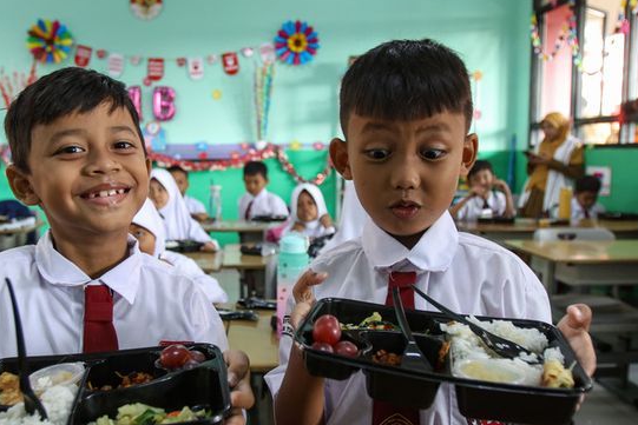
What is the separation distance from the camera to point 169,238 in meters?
4.30

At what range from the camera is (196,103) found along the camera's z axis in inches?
262

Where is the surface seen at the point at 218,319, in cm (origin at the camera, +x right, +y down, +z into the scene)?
(-20, 22, 113)

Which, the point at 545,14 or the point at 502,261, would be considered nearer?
the point at 502,261

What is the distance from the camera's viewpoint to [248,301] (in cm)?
247

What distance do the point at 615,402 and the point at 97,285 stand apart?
3283 millimetres

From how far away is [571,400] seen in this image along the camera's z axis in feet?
2.23

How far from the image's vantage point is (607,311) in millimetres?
3492

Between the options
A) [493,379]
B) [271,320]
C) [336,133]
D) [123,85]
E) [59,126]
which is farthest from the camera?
[336,133]

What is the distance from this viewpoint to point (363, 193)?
98 cm

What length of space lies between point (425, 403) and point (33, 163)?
753 mm

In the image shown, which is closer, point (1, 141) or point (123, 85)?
point (123, 85)

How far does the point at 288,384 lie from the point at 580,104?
6.01m

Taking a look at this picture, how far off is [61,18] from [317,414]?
6.68 m

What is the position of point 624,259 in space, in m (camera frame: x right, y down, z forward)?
(1.64, 0.26, 3.23)

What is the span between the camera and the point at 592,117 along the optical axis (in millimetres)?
5890

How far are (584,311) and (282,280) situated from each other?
1201 millimetres

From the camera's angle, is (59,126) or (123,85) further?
(123,85)

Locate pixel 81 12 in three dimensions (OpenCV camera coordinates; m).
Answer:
(-2.73, -2.29, 6.42)

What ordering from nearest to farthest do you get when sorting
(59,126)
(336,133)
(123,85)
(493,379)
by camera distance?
(493,379) < (59,126) < (123,85) < (336,133)

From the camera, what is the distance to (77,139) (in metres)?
0.94

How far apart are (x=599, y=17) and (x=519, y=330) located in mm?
5909

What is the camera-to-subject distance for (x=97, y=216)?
95 cm
